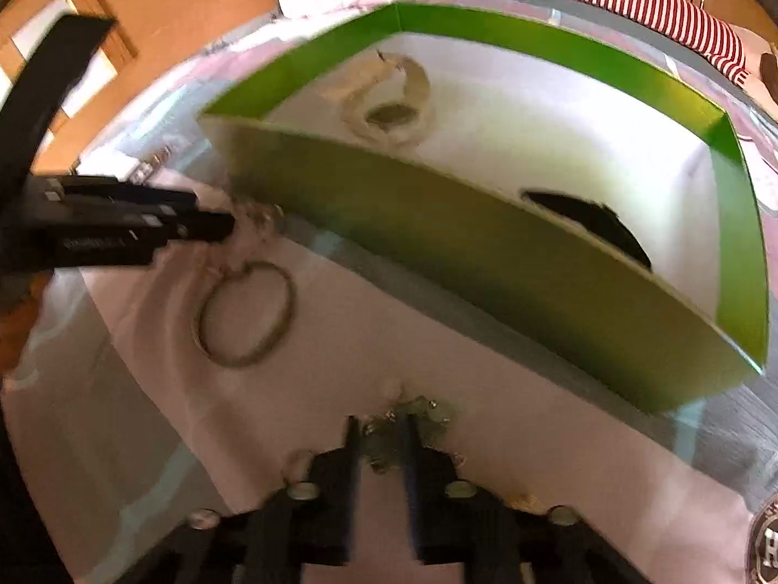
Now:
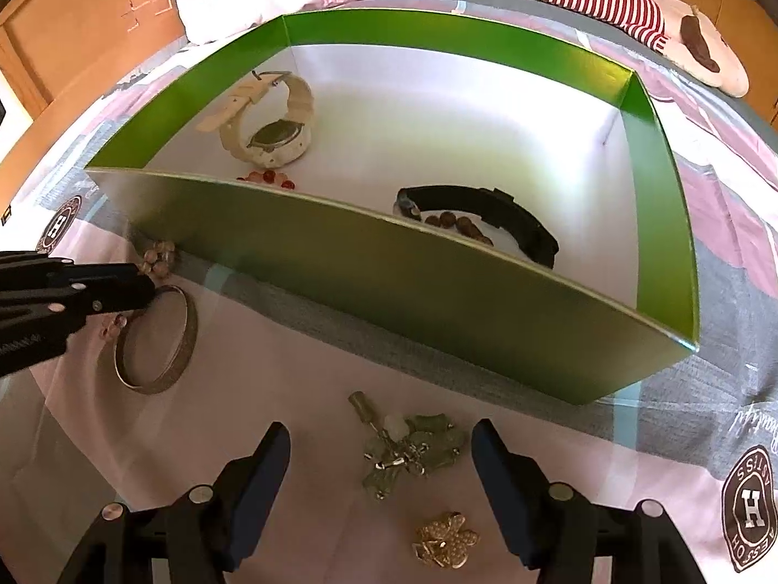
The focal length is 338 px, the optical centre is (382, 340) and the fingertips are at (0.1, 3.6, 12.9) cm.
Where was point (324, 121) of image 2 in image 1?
[436, 112]
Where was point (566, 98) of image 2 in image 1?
[658, 124]
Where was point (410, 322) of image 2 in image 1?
[515, 309]
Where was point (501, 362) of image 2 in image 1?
[591, 359]
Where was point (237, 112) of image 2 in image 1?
[362, 87]
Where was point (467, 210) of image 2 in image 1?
[575, 218]
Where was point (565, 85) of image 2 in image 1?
[657, 111]
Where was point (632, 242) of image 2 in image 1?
[714, 276]
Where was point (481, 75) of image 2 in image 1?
[580, 89]
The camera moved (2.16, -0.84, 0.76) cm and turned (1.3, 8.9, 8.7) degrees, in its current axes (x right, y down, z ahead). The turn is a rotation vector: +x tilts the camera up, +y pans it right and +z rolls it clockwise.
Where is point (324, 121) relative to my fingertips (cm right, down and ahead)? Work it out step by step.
Match in image 1: (436, 112)
Lens distortion: too large to triangulate
Depth ≈ 19.9 cm
Right of the camera ≈ -4.1 cm
Down from the camera ≈ -15.4 cm
From the fingertips = (right, down, depth) − fingertips = (-4.1, -15.4, 19.9) − (0.1, 3.6, 12.9) = (-4.2, -19.0, 7.0) cm
Between the fingers? no
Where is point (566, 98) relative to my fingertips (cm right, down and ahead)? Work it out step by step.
Match in image 1: (658, 124)
Lens distortion: too large to triangulate
Depth ≈ 16.0 cm
Right of the camera ≈ 12.6 cm
Down from the camera ≈ -16.6 cm
From the fingertips = (right, down, depth) − fingertips = (12.6, -16.6, 16.0) − (0.1, 3.6, 12.9) = (12.5, -20.2, 3.1) cm
Between the fingers? no
